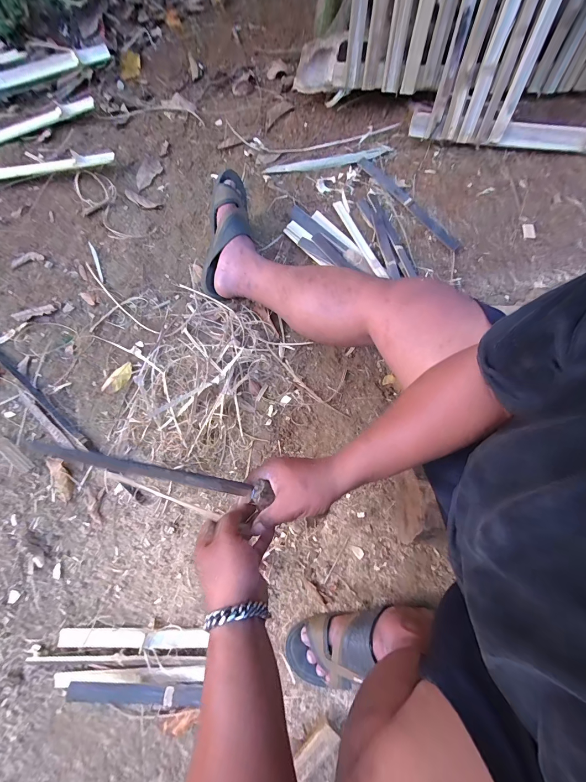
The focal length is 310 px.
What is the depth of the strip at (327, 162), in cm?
79.4
